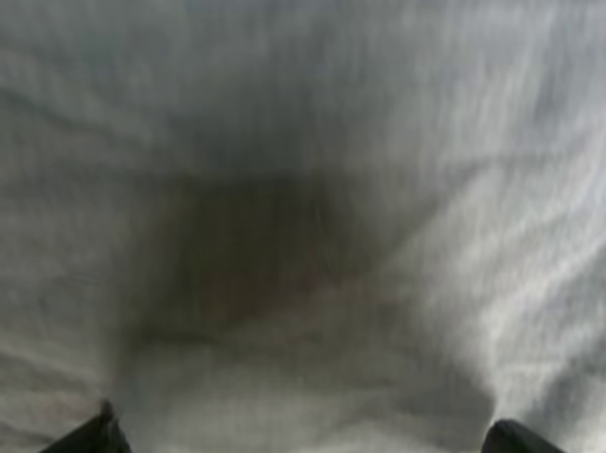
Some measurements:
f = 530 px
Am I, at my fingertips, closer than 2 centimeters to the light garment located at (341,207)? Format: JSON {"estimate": false}
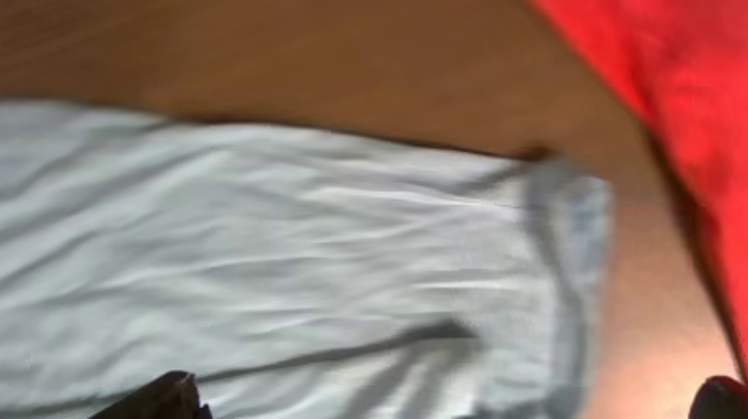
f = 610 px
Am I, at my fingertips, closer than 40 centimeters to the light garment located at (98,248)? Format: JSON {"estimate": true}
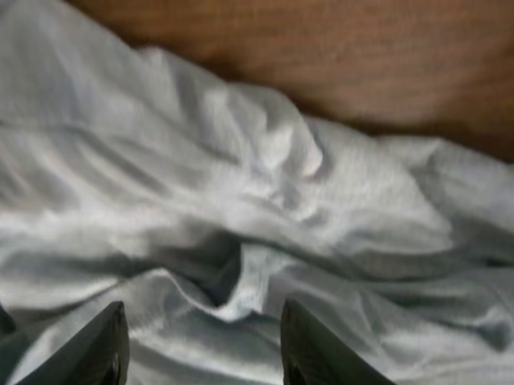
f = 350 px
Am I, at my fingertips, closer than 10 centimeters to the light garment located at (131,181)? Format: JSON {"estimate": true}
